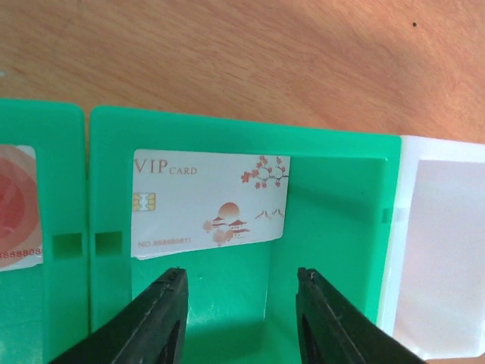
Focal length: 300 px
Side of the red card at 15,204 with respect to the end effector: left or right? Left, that's it.
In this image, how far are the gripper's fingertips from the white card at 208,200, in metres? Looks like 0.069 m.
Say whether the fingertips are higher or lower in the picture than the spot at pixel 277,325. The fingertips are higher in the picture.
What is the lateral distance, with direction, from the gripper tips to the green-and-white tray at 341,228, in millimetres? 48 mm right.
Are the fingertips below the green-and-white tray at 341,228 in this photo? Yes.
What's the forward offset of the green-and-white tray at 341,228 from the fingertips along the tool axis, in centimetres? Around 5.1 cm to go.
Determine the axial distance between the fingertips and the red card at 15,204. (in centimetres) About 3.3 cm, forward only.
